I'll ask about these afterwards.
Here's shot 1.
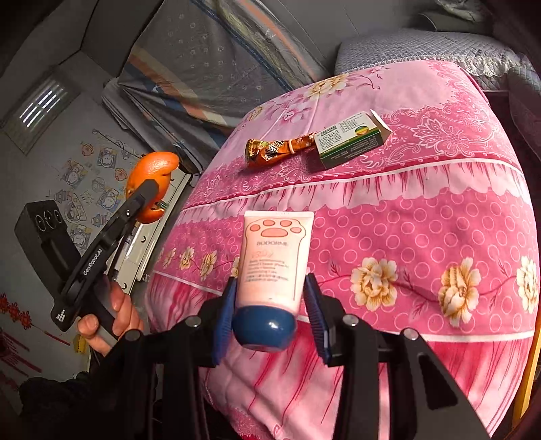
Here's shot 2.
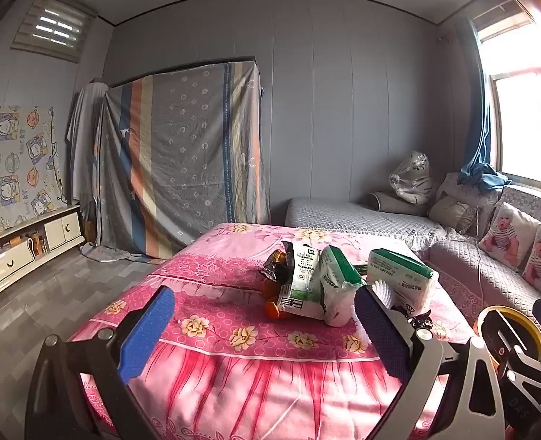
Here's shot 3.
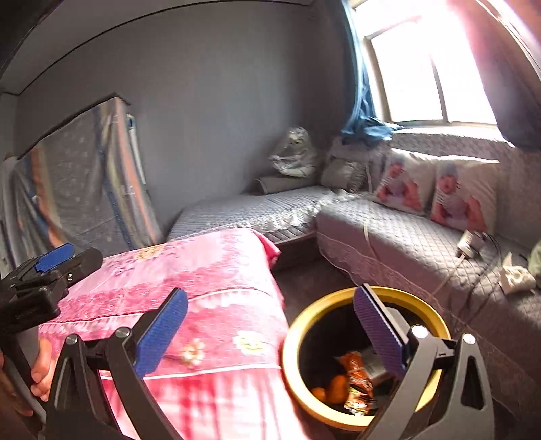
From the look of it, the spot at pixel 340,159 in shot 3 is 1.74 meters from the camera.
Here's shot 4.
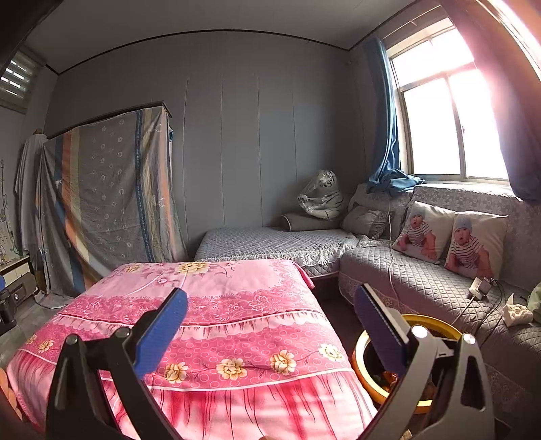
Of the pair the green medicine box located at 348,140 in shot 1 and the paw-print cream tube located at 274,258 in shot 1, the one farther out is the green medicine box.
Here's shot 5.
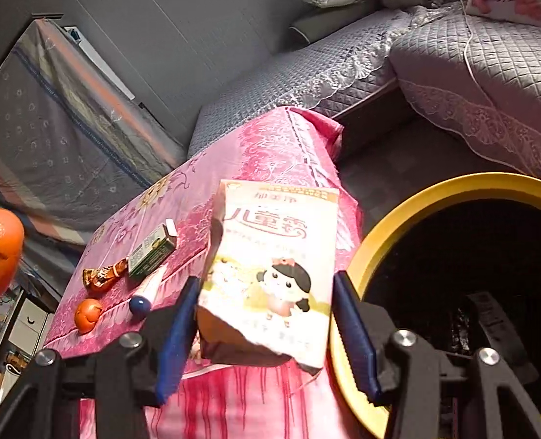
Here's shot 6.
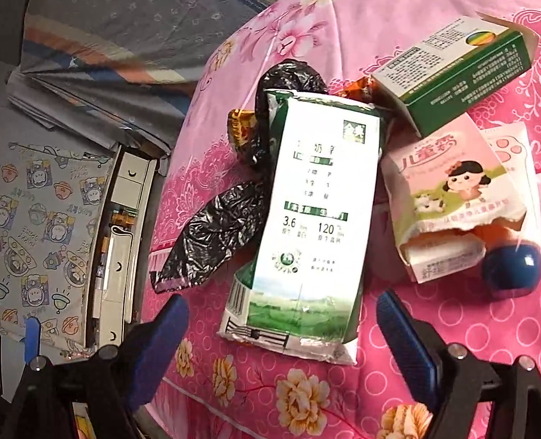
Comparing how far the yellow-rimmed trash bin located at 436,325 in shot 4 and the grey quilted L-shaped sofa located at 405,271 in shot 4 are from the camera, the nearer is the yellow-rimmed trash bin.
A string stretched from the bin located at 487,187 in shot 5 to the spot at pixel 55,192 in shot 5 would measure 2.07 meters.
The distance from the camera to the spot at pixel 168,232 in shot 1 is 2.17 meters.
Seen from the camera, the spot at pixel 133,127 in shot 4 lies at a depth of 1.26 meters.
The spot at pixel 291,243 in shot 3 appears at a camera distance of 1.29 meters.
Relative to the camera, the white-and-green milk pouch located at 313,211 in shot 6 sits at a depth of 0.13 meters.
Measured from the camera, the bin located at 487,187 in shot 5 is 0.25 meters away.
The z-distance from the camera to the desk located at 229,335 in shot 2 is 0.30 meters.
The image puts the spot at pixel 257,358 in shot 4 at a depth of 0.29 meters.
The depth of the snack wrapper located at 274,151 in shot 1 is 0.35 meters.
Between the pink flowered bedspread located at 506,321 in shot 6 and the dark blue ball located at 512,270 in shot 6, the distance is 0.03 meters.
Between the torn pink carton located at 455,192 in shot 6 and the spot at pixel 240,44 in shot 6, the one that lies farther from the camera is the spot at pixel 240,44 in shot 6.
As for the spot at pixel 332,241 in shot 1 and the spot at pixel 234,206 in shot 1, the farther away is the spot at pixel 234,206 in shot 1.
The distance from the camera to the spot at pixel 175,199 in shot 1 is 2.37 meters.
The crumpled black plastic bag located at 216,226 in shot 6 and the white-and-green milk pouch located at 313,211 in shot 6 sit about 0.08 meters from each other.
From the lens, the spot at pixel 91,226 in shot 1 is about 1.65 meters away.
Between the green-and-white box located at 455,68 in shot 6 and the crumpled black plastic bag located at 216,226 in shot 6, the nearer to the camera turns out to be the green-and-white box.
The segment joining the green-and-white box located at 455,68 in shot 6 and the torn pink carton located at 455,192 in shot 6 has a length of 0.07 meters.
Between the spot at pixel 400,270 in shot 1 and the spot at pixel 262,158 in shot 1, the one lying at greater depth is the spot at pixel 262,158 in shot 1.
